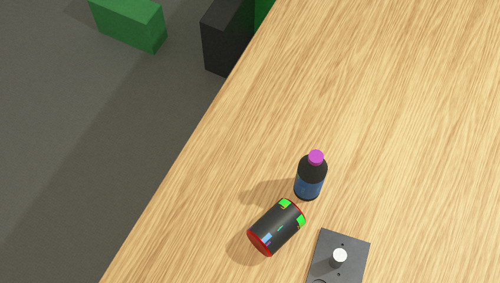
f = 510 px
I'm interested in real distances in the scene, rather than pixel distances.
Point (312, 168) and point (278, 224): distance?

135 millimeters

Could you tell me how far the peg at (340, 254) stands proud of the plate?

60 millimeters

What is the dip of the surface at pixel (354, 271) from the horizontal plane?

0 degrees

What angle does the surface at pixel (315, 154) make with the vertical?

90 degrees

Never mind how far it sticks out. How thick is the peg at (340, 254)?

28 millimeters

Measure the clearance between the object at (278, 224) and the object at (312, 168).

38 millimeters

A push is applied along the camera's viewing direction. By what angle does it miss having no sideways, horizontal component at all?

27 degrees

